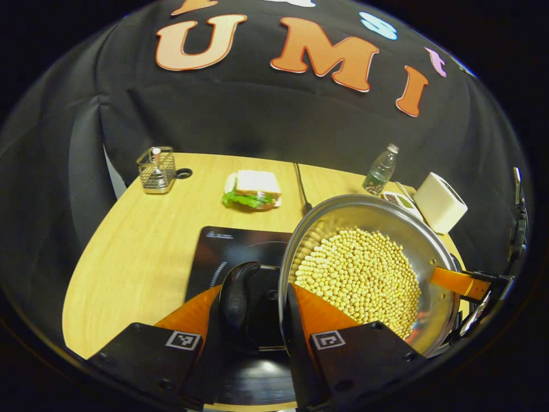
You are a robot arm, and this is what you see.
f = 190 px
How far is the point at (144, 281) located from the point at (313, 266)? Measure in centimetres. Just the number. -> 27.3
At which pixel can you see the pot, and how far away, in centimetres? -> (381, 252), 23.1 centimetres
Give me the range from the camera to the point at (369, 317). Measure in centimetres. Just the number. -> 15.6
Where in the image do you see the induction cooktop, and how far from the camera (in centimetres)? -> (232, 252), 27.8 centimetres
